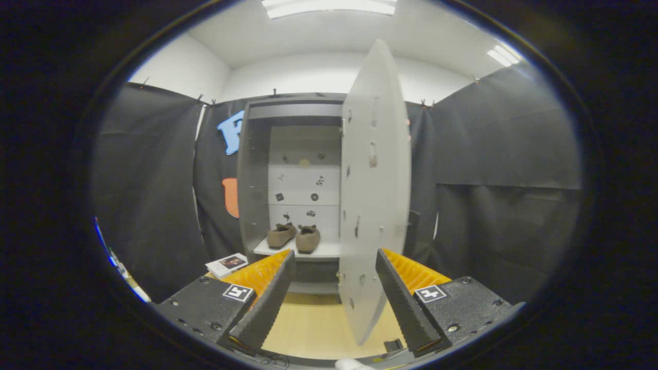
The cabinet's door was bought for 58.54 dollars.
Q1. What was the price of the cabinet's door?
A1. The cabinet's door cost 58.54 dollars.

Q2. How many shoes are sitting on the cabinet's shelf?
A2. There are two shoes on the shelf.

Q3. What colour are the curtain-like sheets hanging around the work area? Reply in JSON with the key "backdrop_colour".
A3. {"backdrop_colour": "black"}

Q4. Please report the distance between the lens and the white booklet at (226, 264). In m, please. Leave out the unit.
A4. 0.677

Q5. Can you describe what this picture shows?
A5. A fisheye view past a gripper's two black and yellow-orange fingers shows an open cabinet with a pair of brown shoes inside, surrounded by black sheets.

